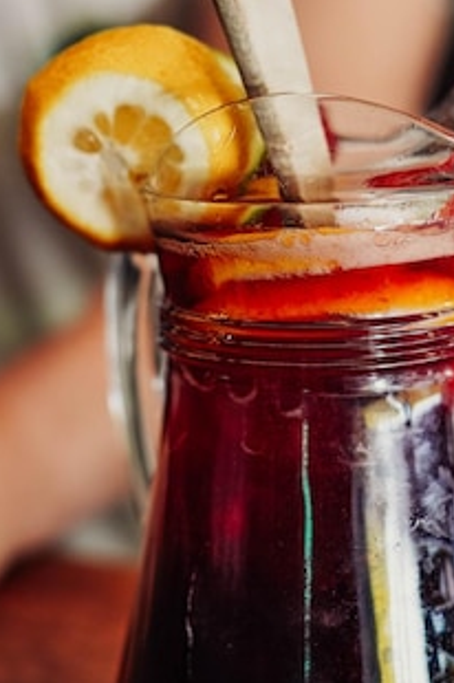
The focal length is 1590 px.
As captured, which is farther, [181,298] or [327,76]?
[327,76]

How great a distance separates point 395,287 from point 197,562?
12 centimetres

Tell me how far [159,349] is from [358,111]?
12 centimetres

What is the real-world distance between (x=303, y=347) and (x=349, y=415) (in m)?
0.03

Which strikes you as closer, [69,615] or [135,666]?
[135,666]

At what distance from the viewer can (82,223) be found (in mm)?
588

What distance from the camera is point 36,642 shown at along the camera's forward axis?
84 cm

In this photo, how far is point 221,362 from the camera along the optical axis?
55 cm

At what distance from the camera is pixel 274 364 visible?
531mm

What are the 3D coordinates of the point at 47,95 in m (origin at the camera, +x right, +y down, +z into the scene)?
(-0.06, -0.09, 0.55)

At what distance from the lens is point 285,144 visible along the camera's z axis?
0.52m

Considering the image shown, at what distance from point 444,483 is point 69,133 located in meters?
0.18

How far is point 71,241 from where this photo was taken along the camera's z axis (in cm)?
136

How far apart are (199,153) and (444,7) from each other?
78 centimetres

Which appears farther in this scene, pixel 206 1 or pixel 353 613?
pixel 206 1

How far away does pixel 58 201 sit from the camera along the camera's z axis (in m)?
0.58

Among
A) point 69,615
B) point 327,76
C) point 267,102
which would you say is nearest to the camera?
point 267,102

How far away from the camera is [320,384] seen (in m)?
0.53

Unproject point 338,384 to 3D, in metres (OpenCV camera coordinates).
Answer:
(0.04, 0.01, 0.53)

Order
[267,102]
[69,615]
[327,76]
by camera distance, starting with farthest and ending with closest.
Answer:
[327,76] > [69,615] > [267,102]

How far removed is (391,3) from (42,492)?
1.48 feet

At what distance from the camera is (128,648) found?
60cm

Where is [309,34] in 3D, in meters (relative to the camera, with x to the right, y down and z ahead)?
(0.06, -0.22, 1.11)
